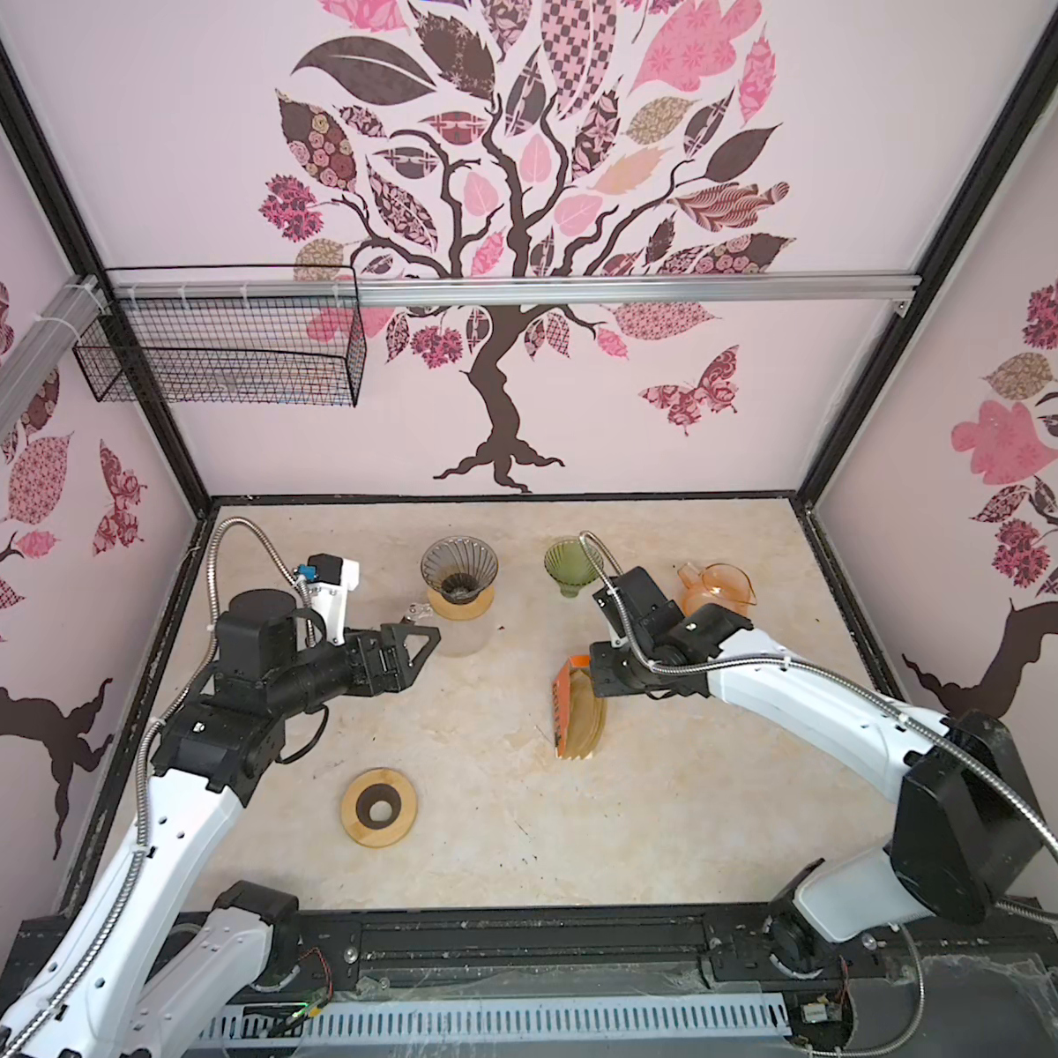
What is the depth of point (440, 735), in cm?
93.4
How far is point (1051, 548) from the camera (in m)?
0.760
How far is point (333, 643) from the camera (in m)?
0.642
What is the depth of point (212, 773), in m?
0.488
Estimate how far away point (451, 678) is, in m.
0.987
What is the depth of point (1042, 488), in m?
0.769
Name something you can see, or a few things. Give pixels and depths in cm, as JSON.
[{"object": "white slotted cable duct", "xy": [751, 1012], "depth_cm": 72.2}, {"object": "green glass dripper", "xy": [574, 563], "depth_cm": 106.8}, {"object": "black wire basket", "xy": [163, 333], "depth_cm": 95.9}, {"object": "black base rail", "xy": [429, 954], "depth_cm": 76.2}]
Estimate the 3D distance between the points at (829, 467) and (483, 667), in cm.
75.4
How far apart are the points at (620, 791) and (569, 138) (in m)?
0.860
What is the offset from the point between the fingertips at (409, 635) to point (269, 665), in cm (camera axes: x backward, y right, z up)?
17.6, -10.1, -0.5
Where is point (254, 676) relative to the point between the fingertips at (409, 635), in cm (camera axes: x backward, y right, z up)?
18.9, -11.0, -1.2
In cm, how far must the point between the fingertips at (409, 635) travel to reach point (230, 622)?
23.6
